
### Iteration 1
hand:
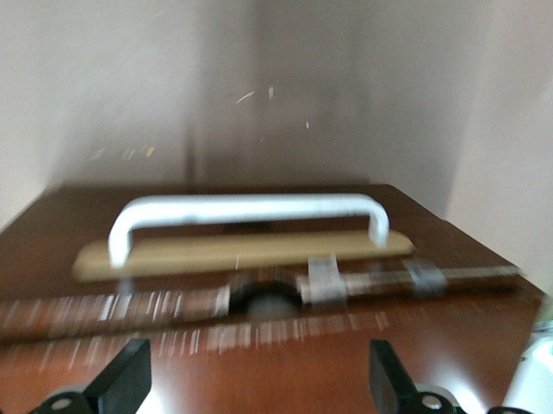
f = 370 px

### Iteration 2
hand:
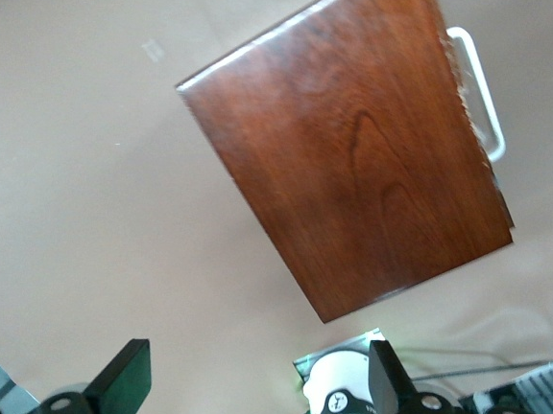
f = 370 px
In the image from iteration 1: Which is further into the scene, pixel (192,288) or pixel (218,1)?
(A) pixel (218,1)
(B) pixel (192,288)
A
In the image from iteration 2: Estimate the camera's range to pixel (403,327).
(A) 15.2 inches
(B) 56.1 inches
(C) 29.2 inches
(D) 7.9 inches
C
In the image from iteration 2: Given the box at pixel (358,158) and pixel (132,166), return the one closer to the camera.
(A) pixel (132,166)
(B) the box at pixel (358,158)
B
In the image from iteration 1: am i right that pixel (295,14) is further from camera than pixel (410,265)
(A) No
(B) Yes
B
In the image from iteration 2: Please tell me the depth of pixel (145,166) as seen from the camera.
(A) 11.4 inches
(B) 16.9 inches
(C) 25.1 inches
C
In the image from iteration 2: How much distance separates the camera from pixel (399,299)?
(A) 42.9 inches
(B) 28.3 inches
B
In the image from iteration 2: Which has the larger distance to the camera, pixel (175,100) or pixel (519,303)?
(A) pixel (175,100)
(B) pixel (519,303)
B
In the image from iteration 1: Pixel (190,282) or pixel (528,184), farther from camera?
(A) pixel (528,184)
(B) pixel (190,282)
A
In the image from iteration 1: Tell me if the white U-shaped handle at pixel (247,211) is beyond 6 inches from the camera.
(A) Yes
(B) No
A
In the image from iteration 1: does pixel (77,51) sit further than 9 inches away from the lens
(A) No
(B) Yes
B
